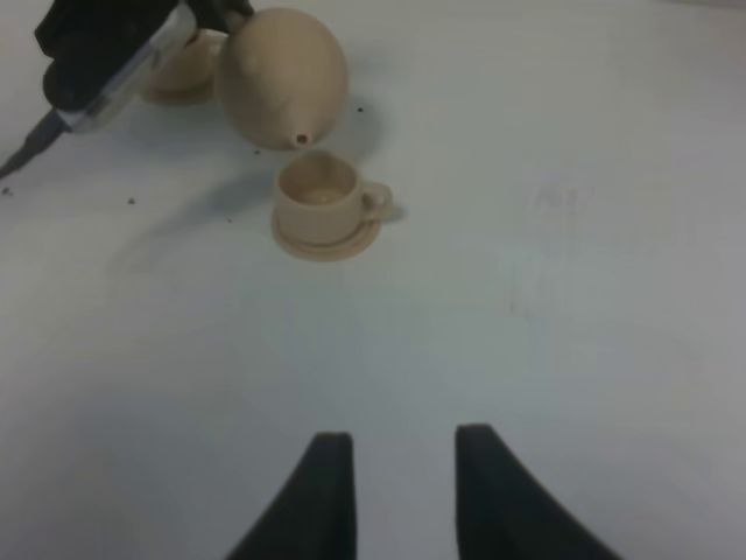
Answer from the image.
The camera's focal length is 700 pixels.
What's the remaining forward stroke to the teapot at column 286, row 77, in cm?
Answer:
32.2
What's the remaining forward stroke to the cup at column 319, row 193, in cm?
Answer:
36.4
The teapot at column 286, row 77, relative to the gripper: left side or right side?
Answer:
left
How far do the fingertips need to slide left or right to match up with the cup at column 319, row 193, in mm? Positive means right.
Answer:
-38
